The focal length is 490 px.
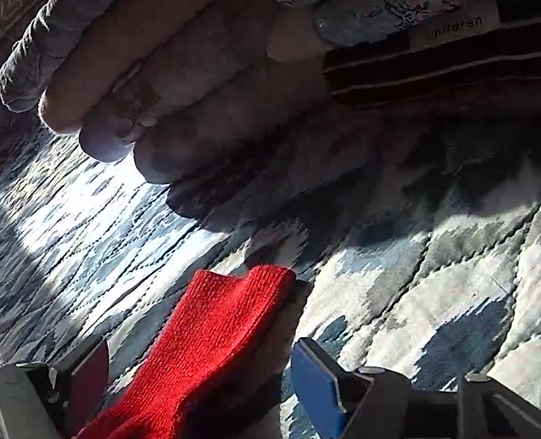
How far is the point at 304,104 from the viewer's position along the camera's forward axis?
0.304m

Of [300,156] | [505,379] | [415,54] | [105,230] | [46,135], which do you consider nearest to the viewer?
[505,379]

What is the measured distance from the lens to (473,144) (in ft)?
0.654

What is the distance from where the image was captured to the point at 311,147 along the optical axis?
0.936 feet

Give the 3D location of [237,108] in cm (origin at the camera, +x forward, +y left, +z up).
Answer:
(31.9, 2.1, 7.3)

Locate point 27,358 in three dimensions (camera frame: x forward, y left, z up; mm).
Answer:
(322, 178, -104)

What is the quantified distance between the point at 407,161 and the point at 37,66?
0.833 ft

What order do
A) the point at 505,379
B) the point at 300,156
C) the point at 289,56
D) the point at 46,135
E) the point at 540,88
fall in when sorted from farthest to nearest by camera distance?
the point at 46,135 → the point at 300,156 → the point at 289,56 → the point at 540,88 → the point at 505,379

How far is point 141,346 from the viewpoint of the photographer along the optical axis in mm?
247

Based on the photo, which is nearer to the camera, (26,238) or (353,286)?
(353,286)

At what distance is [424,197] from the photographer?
0.198 metres

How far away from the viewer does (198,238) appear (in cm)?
29.1

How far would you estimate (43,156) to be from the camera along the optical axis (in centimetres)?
93.0

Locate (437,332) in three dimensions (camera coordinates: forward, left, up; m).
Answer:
(0.152, -0.056, -0.036)

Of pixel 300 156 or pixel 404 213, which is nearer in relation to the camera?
pixel 404 213

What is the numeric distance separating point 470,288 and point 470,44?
97 mm

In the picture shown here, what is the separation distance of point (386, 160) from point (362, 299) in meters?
0.080

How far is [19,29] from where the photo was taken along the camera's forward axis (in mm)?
1419

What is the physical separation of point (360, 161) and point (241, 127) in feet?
0.358

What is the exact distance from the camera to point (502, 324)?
0.138 m

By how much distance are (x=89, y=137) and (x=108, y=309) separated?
0.145 metres

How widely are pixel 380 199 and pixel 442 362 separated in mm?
89

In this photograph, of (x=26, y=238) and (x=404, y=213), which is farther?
(x=26, y=238)
